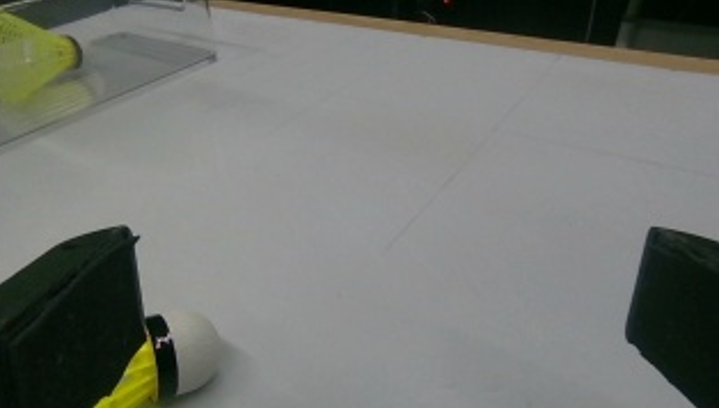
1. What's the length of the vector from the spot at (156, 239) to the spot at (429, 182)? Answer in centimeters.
About 13.6 cm.
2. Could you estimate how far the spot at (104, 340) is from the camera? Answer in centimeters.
About 7.2 cm.
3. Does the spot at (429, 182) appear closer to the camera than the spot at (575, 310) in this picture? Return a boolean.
False
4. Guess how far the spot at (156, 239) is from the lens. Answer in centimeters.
About 22.5 cm.
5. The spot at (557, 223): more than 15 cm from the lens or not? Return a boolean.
True
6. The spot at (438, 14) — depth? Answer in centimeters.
About 182.3 cm.
